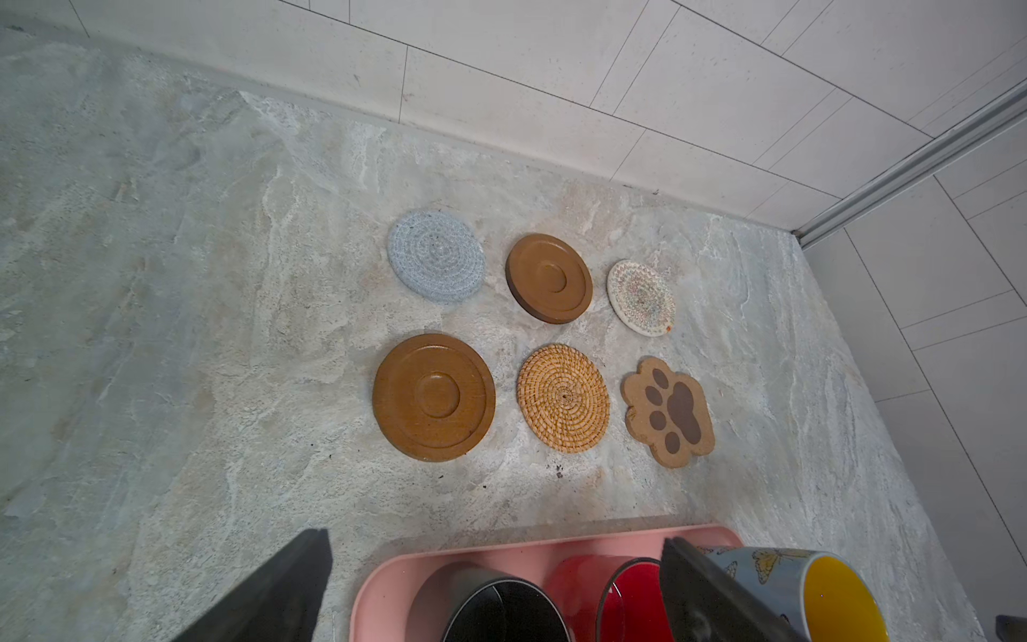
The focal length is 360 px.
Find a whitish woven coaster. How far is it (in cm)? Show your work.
Pixel: (436, 257)
Edge pixels: (389, 256), (483, 256)
Apparent span = 483 - 389 = 94 px
True span: about 10.2 cm
Depth = focal length * true span / apparent span = 360 * 10.2 / 94 = 39.1 cm
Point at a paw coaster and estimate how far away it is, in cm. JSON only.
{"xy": [668, 422], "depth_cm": 40.8}
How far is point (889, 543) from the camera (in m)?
0.467
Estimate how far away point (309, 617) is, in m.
0.083
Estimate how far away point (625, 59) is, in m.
0.431
